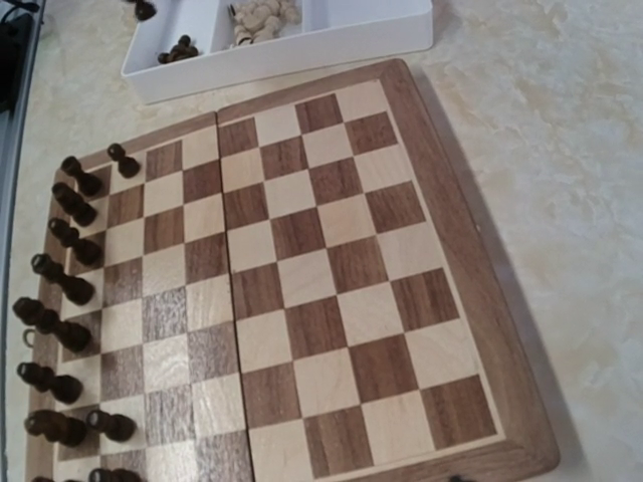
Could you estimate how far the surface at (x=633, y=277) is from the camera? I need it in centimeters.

About 26.7 centimeters from the camera.

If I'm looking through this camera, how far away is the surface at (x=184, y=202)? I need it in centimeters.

33.6 centimeters, roughly.

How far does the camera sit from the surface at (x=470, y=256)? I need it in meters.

Approximately 0.272 meters.

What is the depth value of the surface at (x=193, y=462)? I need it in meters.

Depth: 0.247 meters.

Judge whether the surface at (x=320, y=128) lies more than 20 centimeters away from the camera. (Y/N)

Y

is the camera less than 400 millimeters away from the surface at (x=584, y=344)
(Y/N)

Y

